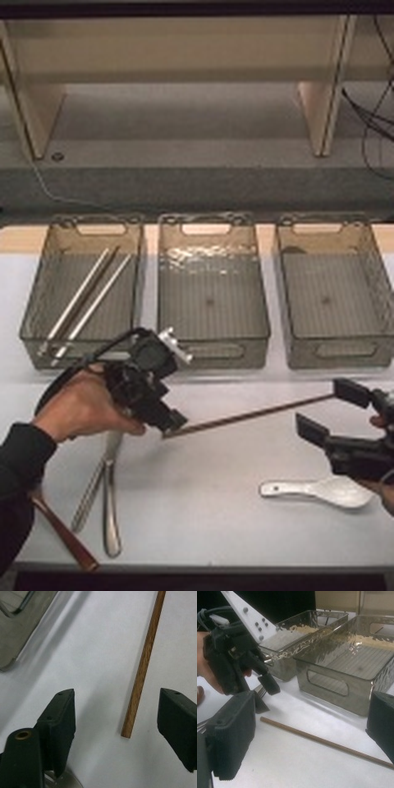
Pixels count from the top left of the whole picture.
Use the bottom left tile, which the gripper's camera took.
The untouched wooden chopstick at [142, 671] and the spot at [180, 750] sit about 76mm from each other.
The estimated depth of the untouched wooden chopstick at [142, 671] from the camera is 143mm.
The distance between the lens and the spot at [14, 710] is 137mm.
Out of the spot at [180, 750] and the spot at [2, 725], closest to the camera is the spot at [180, 750].
